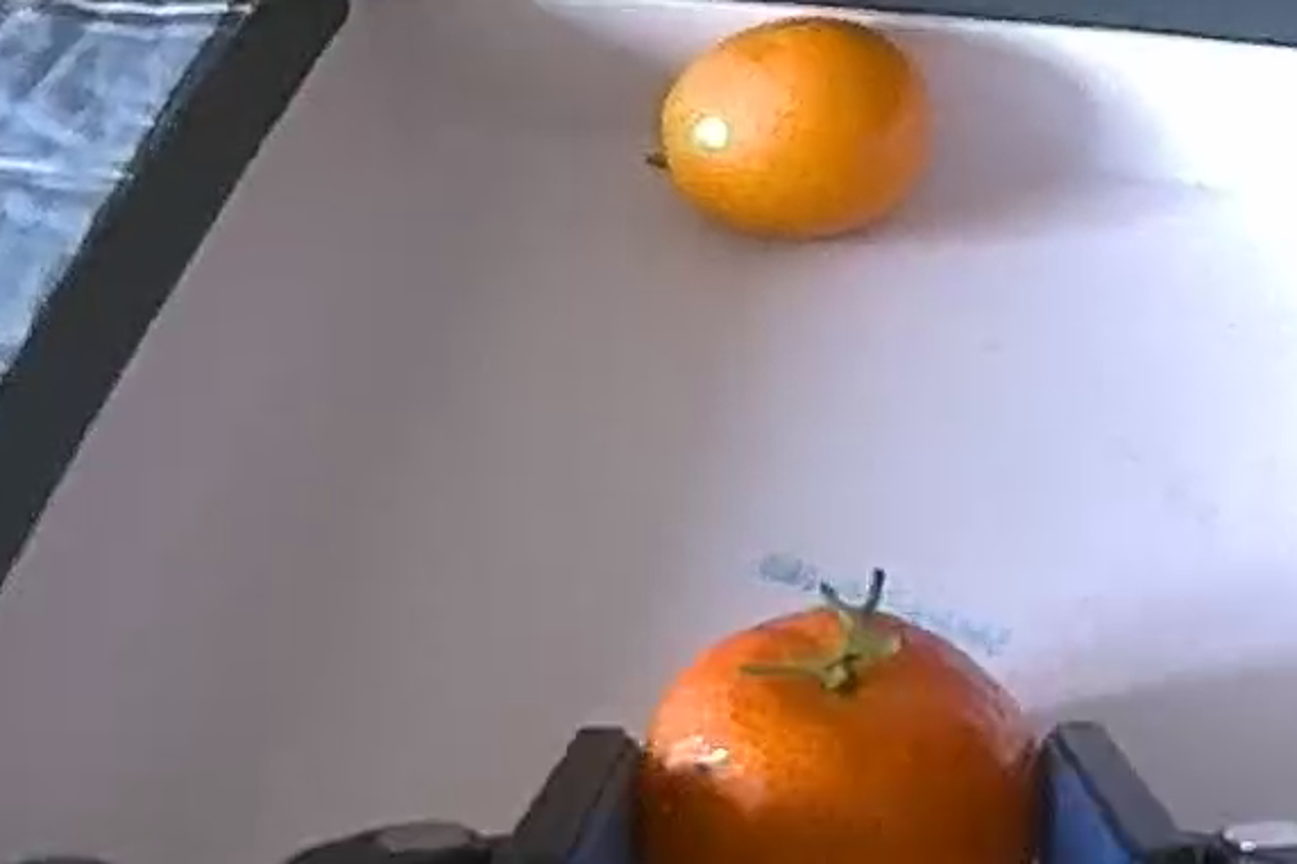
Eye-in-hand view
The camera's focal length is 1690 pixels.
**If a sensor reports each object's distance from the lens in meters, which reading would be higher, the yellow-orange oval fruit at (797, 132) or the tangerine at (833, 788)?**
The yellow-orange oval fruit

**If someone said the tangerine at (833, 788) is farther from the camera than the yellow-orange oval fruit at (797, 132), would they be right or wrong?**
Wrong

